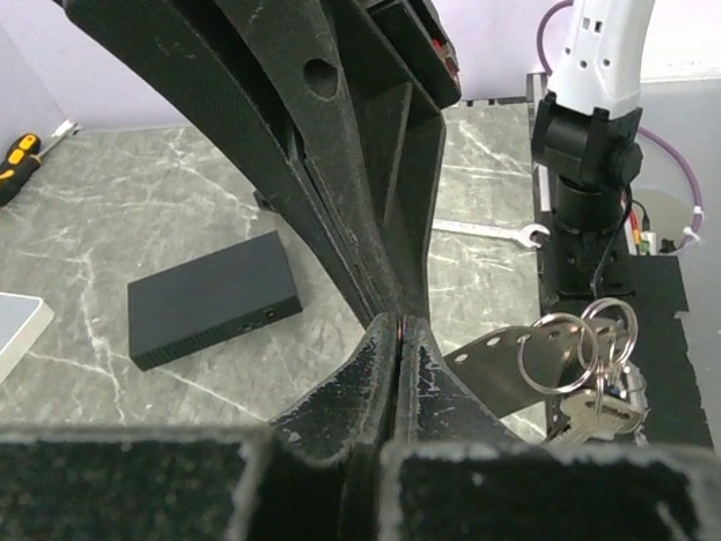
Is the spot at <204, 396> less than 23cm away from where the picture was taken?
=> no
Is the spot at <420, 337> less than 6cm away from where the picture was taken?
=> no
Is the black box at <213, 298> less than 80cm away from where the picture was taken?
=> yes
